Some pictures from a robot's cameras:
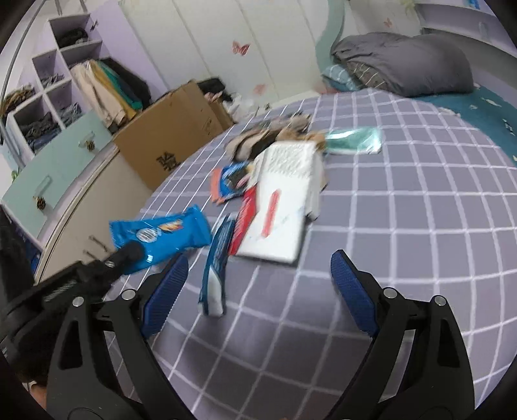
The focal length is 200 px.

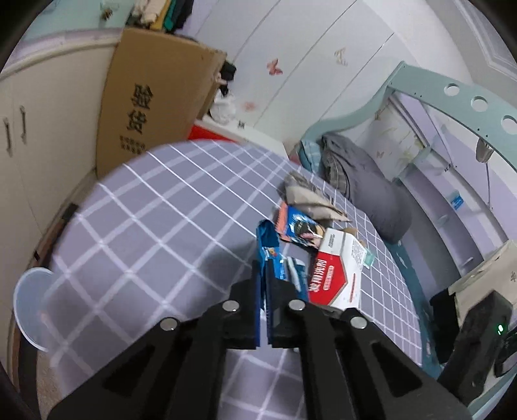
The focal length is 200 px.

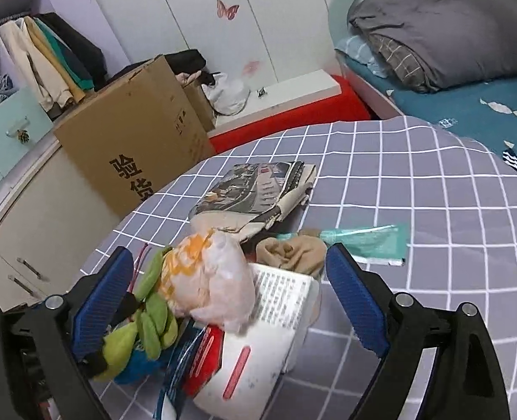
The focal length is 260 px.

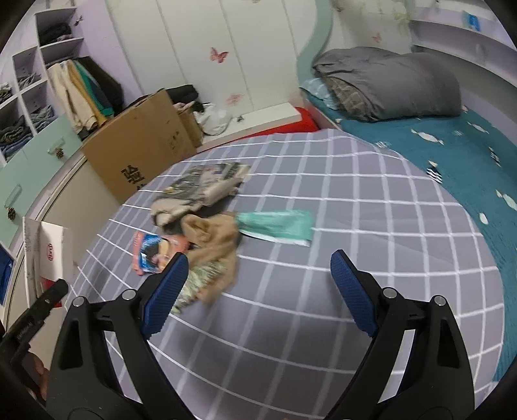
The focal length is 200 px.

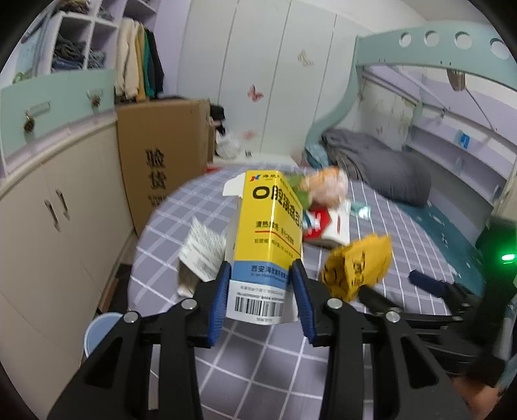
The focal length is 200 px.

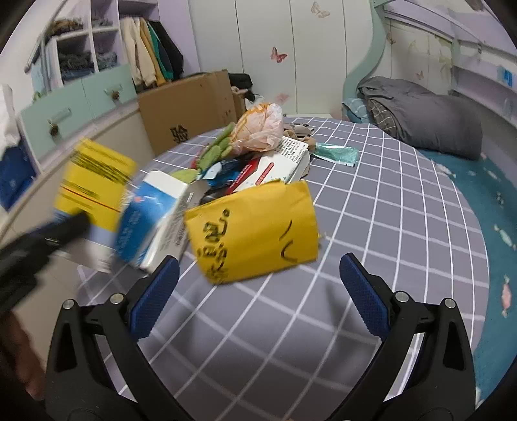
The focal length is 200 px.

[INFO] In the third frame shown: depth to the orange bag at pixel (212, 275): 12.7 centimeters
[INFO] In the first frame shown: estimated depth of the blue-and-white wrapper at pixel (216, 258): 15.9 centimeters
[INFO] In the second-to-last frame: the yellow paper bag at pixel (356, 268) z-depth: 18.1 centimeters
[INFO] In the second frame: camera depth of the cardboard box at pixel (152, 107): 64.5 centimeters
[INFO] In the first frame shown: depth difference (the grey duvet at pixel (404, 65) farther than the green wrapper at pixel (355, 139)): 40.7 centimeters
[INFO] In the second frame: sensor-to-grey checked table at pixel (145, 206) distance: 15.7 centimeters
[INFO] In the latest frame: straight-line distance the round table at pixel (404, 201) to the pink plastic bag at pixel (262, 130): 19.1 centimeters
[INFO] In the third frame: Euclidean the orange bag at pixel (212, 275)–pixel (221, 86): 123.9 centimeters
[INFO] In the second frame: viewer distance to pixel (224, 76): 101.0 centimeters
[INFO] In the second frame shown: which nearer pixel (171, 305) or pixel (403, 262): pixel (171, 305)
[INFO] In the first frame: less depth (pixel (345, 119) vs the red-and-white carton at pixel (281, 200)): the red-and-white carton at pixel (281, 200)
